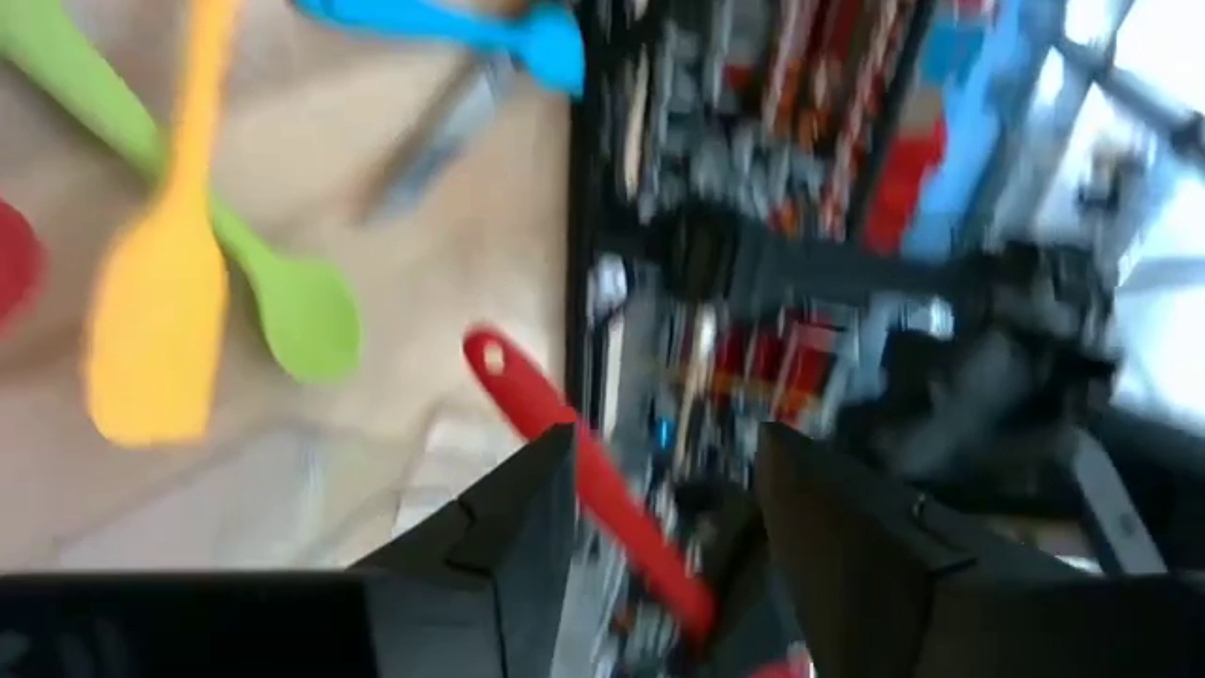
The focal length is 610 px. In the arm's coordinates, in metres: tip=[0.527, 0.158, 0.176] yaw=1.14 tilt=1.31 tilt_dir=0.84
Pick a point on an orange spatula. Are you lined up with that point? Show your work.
Orange spatula: pixel (160, 285)
Where the gripper would land if lowered vertically: (34, 312)
Gap right in the picture ≈ 0.023 m
Gap up in the picture ≈ -0.004 m
Picture right, in the arm's axes = (cos(yaw), sin(yaw)) = (cos(1.14), sin(1.14)) = (0.418, 0.909)
Picture up, in the arm's axes = (-sin(yaw), cos(yaw)) = (-0.909, 0.418)
Move = gap right × picture right + gap up × picture up = 0.023 × (0.418, 0.909) + (-0.004) × (-0.909, 0.418) = (0.013, 0.019) m
New position = tip + move = (0.527, 0.158) + (0.013, 0.019) = (0.540, 0.177) m
Distance to move = √(0.013² + 0.019²) = 0.023 m
Lined up (within 0.02 m)? 0.023 ≥ 0.02, so no
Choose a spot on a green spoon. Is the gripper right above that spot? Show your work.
Green spoon: pixel (304, 292)
Where the gripper would land if lowered vertically: (34, 312)
Gap right in the picture ≈ 0.076 m
Gap up in the picture ≈ -0.041 m (as if seen from straight overhead; perspective puts the point's pixel above the landing spot)
Picture right, in the arm's axes = (cos(yaw), sin(yaw)) = (cos(1.14), sin(1.14)) = (0.418, 0.909)
Picture up, in the arm's axes = (-sin(yaw), cos(yaw)) = (-0.909, 0.418)
Move = gap right × picture right + gap up × picture up = 0.076 × (0.418, 0.909) + (-0.041) × (-0.909, 0.418) = (0.069, 0.052) m
New position = tip + move = (0.527, 0.158) + (0.069, 0.052) = (0.596, 0.210) m
Distance to move = √(0.069² + 0.052²) = 0.086 m
Lined up (within 0.02 m)? 0.086 ≥ 0.02, so no
